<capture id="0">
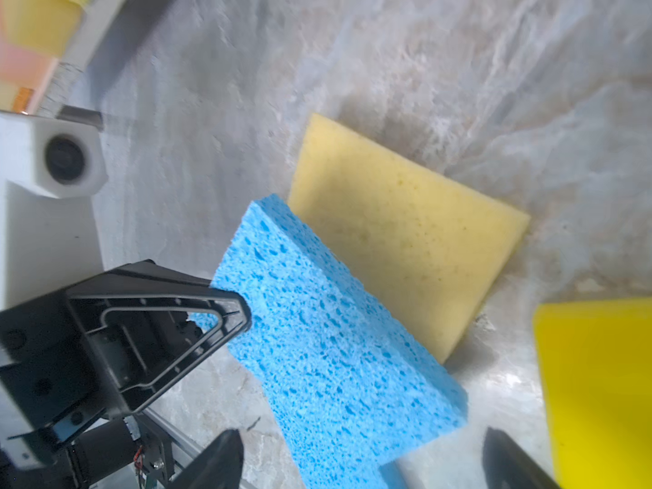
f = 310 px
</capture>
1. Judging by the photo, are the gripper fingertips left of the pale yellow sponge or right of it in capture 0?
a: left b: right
a
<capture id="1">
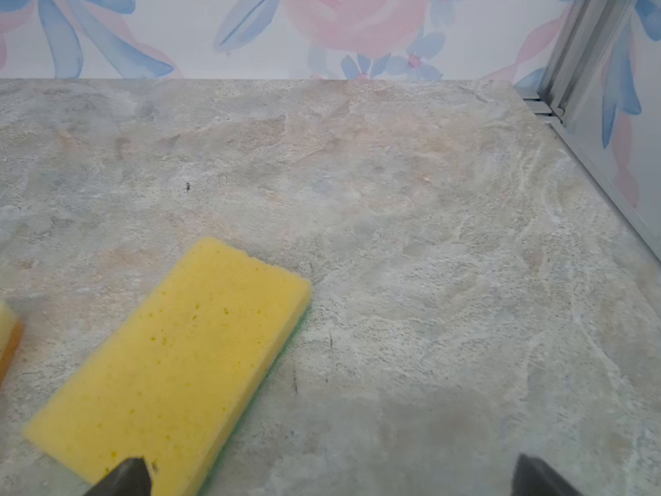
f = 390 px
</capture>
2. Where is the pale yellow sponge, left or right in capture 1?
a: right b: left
b
